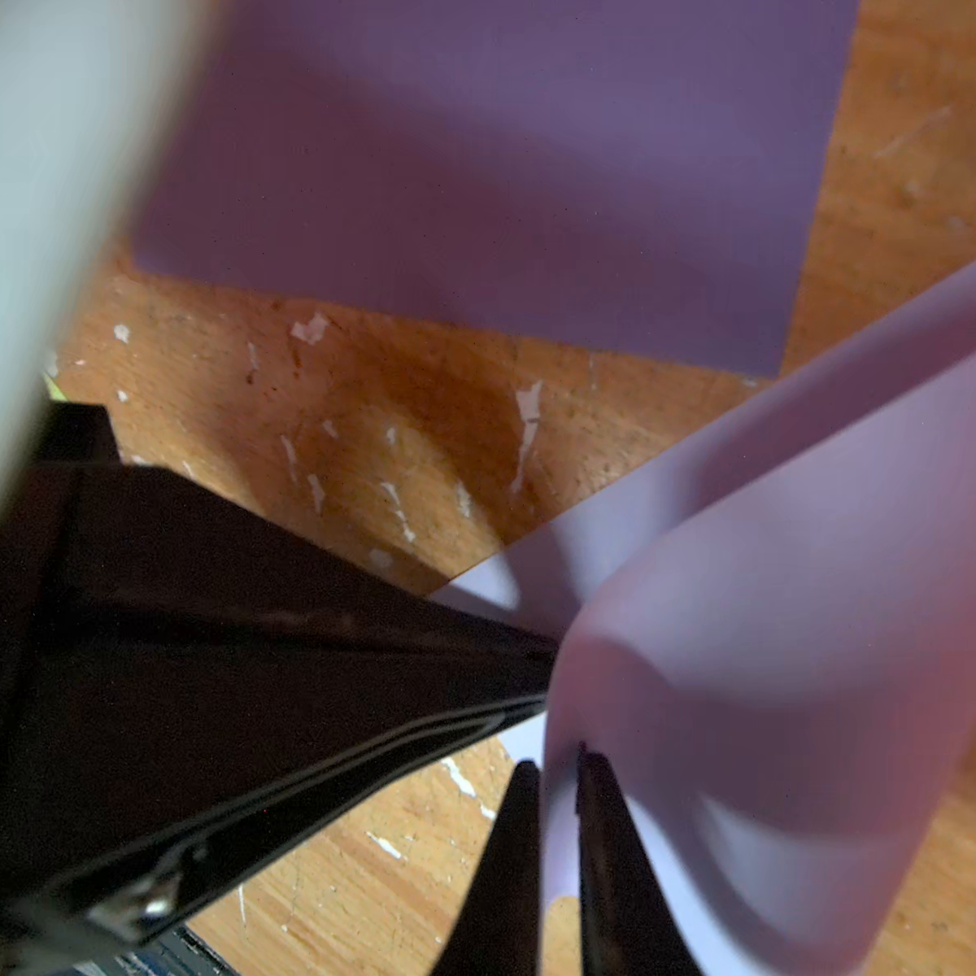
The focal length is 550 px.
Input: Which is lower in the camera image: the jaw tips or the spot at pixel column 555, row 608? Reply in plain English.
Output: In the camera image, the jaw tips appear lower than the spot at pixel column 555, row 608.
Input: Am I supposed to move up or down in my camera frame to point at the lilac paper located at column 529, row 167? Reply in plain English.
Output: For the fingers to point right at the lilac paper located at column 529, row 167, the wrist-cam view says move up.
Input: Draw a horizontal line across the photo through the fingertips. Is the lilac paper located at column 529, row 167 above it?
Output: Yes.
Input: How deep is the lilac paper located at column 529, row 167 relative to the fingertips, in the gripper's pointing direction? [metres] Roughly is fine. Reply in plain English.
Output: Looking down the gripper's axis, the fingertips are behind the lilac paper located at column 529, row 167 by 0.04 meters.
